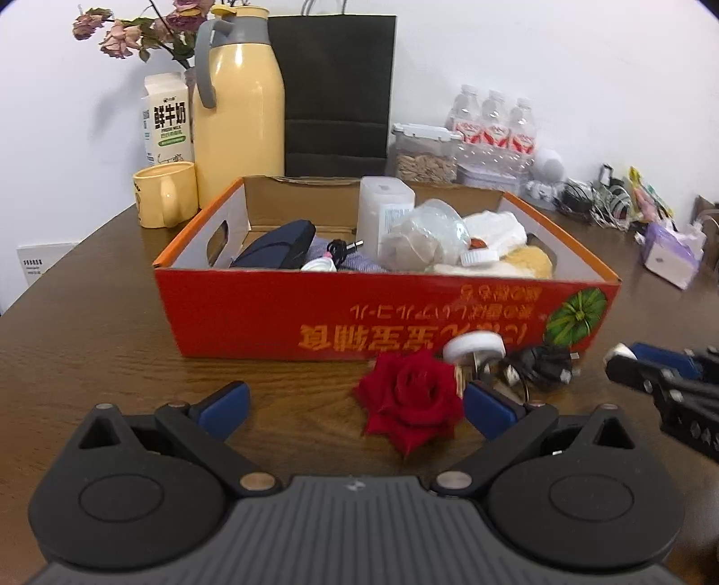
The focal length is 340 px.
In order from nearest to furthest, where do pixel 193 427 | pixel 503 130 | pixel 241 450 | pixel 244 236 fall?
pixel 193 427, pixel 241 450, pixel 244 236, pixel 503 130

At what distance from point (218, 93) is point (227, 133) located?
0.06 metres

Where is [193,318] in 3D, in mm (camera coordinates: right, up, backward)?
(-102, -11, -191)

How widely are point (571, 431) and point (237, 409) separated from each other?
0.396 ft

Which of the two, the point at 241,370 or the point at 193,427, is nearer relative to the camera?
the point at 193,427

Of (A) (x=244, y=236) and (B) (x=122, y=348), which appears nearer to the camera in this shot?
(B) (x=122, y=348)

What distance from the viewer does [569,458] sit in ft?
0.19

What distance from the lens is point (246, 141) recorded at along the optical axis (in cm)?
41.4

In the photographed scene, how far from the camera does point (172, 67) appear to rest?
0.52 metres

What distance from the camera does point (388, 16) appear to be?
40.6 cm

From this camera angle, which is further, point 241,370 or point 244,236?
point 244,236

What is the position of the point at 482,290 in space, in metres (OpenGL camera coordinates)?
(0.075, 0.006, -0.193)

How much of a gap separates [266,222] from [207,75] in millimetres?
215

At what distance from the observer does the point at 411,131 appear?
0.51 meters

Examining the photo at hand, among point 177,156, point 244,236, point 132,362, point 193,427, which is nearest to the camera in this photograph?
point 193,427

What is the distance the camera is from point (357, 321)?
200mm

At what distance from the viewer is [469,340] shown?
195 millimetres

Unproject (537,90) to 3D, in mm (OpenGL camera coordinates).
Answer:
(400, 467, -561)

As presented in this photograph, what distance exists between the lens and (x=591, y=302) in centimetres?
20.8

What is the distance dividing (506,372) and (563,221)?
534 millimetres

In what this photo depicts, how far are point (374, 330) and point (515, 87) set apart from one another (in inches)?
26.92

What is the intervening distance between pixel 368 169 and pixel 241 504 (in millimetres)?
579

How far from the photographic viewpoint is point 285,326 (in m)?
0.20
